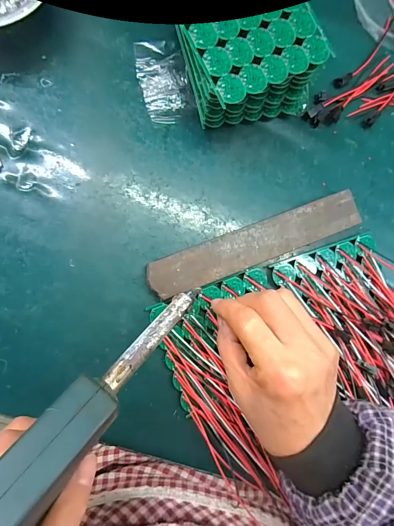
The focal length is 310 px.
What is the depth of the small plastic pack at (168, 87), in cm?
27.9
